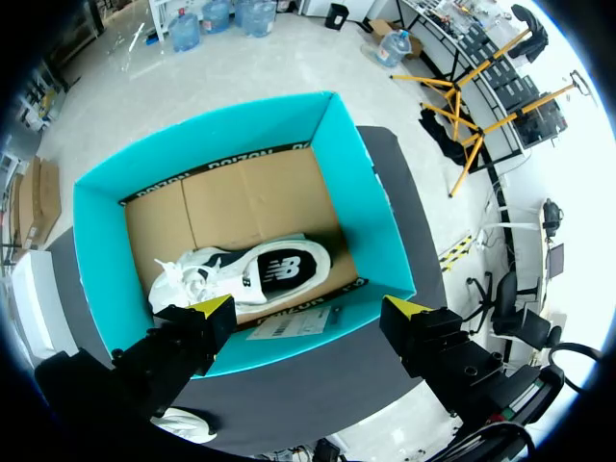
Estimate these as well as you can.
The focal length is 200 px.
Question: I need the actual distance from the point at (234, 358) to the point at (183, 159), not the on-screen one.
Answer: 284 millimeters

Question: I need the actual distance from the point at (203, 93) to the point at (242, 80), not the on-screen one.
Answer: 301 millimeters

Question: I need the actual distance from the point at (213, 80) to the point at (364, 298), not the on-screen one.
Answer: 1665 millimeters

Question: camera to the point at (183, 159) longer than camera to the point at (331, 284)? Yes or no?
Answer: no

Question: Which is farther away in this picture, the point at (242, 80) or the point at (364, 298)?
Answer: the point at (242, 80)

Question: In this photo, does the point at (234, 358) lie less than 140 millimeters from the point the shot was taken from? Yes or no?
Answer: no

